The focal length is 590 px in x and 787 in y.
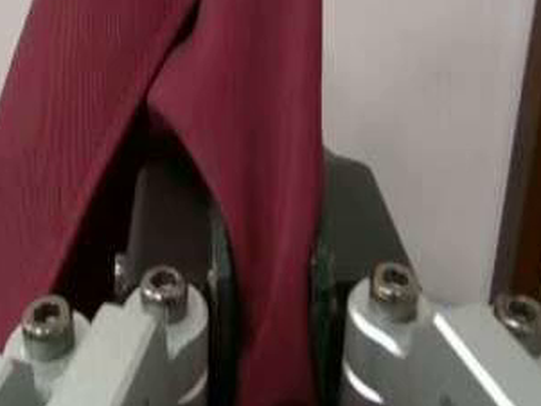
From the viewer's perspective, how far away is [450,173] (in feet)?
2.26

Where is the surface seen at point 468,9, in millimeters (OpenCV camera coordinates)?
(196, -147, 618)

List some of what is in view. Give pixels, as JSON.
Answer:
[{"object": "red fabric", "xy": [212, 142]}]

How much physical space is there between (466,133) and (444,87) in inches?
1.88

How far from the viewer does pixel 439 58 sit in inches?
25.17

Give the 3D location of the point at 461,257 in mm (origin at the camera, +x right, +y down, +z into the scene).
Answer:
(218, 46, 727)

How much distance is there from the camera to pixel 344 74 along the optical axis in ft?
2.15

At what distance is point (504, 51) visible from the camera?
63.1cm

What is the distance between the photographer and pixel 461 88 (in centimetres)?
65.0

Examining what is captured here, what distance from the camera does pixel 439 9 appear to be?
62.1 centimetres

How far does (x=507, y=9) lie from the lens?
615 mm

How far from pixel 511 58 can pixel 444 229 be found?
0.533ft

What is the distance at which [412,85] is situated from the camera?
65.4cm
